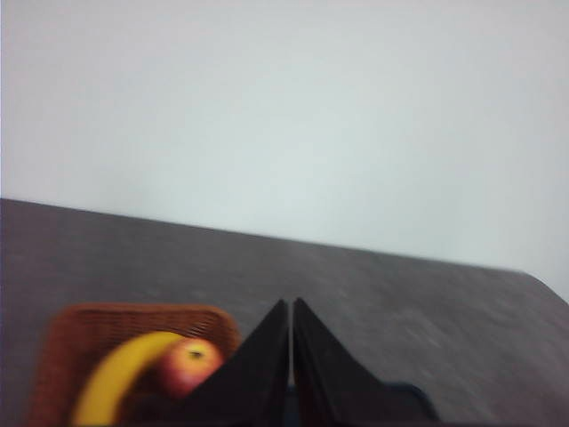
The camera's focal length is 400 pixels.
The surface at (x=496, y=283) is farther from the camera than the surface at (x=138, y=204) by 12.5 in.
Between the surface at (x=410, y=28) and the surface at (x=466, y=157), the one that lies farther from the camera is the surface at (x=466, y=157).
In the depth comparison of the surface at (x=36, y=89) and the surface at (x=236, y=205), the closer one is the surface at (x=36, y=89).
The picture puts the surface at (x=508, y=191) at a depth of 36.8 in.
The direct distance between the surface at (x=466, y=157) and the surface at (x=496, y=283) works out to 15.4 in.
